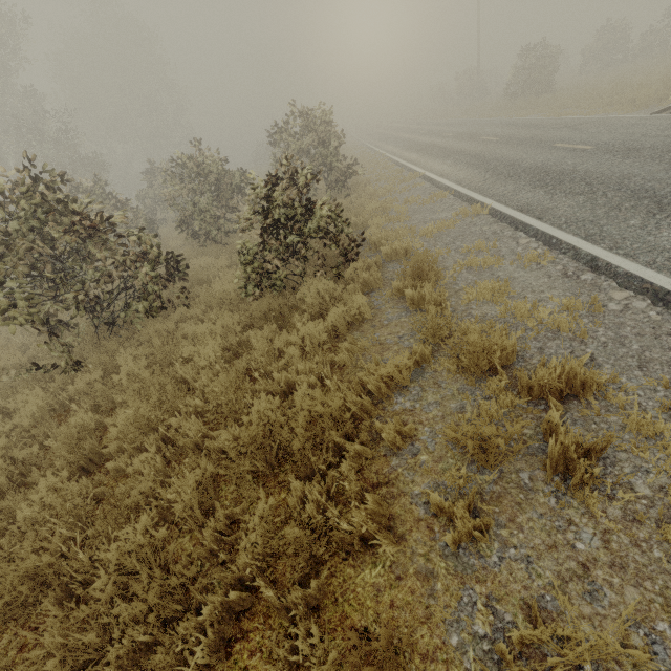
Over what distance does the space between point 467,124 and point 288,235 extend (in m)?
21.8

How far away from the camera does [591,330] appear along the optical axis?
3.98m

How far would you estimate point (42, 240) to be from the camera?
5.93 meters

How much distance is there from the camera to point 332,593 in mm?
2637

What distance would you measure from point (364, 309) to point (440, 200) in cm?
613

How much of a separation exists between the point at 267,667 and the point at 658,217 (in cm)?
754

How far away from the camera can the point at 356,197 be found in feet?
41.0

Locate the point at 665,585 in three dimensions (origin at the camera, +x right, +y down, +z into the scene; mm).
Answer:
(2016, 1528, 2051)

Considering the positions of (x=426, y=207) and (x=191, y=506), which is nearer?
(x=191, y=506)

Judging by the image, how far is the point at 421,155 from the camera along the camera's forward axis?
16453 mm

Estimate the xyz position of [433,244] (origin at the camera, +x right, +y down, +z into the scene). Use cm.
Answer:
(216, -200, 740)

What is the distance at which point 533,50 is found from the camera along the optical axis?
22875 millimetres

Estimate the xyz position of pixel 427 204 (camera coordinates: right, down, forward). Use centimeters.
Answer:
(275, -391, 1005)

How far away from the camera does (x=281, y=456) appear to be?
389 centimetres

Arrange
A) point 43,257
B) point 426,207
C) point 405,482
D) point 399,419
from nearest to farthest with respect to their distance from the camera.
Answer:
point 405,482 → point 399,419 → point 43,257 → point 426,207

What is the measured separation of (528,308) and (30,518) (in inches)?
255

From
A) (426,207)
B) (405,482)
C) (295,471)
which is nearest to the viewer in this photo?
(405,482)

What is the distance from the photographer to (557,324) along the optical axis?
163 inches

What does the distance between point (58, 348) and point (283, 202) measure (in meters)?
4.65

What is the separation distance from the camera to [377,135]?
33.5 metres

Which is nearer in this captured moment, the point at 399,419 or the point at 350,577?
the point at 350,577

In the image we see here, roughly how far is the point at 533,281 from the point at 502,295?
2.15 feet
